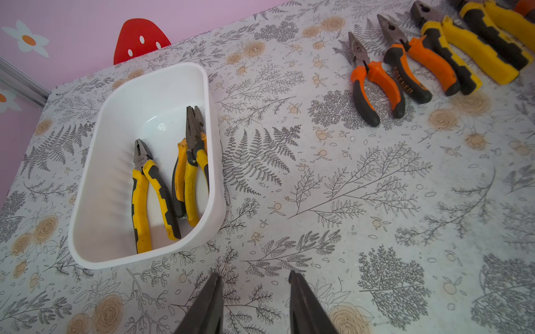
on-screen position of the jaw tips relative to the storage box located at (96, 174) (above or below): below
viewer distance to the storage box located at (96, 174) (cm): 23.1
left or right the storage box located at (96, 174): left
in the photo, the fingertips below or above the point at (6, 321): above
